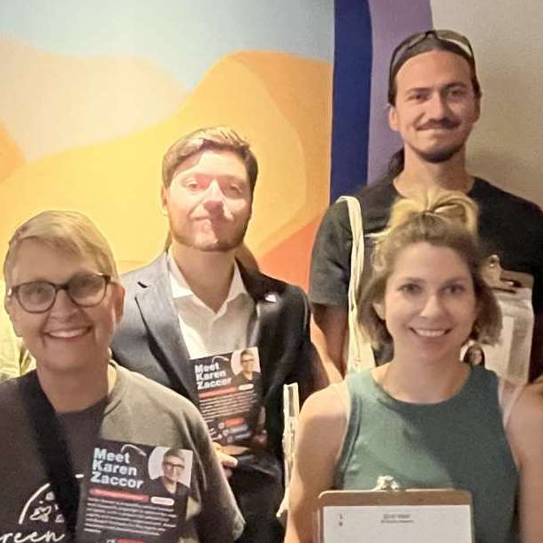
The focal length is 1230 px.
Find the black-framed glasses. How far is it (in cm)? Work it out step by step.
Position in the image: (50, 290)
Endpoints: (11, 296), (111, 280)
Apparent size = √((111 − 11)² + (296 − 280)²) = 101 px
Actual size ≈ 13.9 cm
Depth = focal length × actual size / apparent size = 1230 × 13.9 / 101 = 169.3 cm
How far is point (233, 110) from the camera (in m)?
2.347
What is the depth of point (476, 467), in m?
1.729
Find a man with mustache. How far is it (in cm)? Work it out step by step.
Position in the image: (439, 161)
Endpoints: (419, 33), (532, 378)
Apparent size = √((532 − 419)² + (378 − 33)²) = 363 px
Actual size ≈ 64.4 cm
Depth = focal length × actual size / apparent size = 1230 × 64.4 / 363 = 218.2 cm
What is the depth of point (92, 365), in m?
1.700
